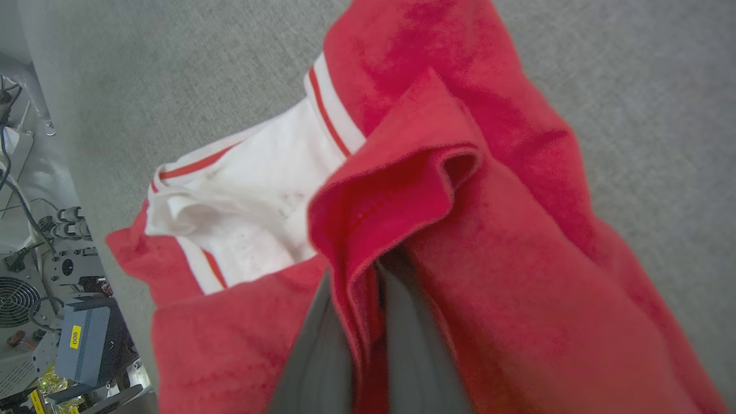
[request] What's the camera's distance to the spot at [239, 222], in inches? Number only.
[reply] 4.4
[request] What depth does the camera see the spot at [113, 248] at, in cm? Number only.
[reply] 12.6
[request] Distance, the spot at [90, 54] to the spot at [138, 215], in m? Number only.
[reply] 0.115
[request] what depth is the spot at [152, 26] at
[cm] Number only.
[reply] 14.5
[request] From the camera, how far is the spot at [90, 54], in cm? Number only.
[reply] 15.8
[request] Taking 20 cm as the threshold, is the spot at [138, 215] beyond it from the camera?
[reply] nope
